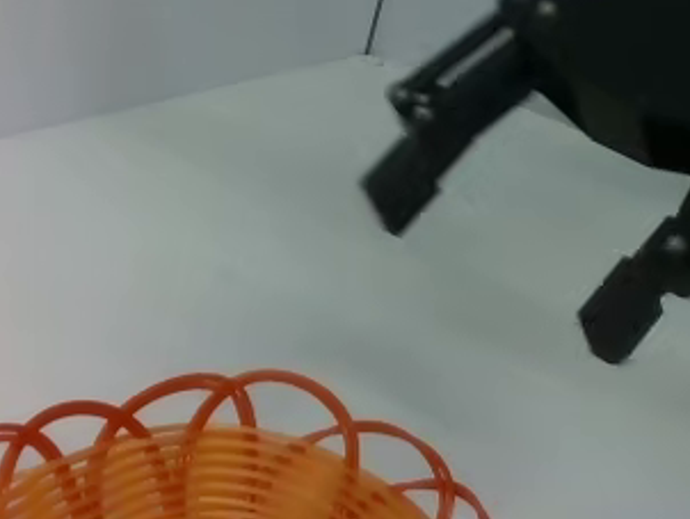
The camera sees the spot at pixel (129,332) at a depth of 0.475 metres.
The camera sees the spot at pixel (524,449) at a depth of 0.465 metres.
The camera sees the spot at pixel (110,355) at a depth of 0.457 metres.
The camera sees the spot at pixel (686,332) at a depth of 0.593 metres.
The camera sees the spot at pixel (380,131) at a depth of 0.748 metres.
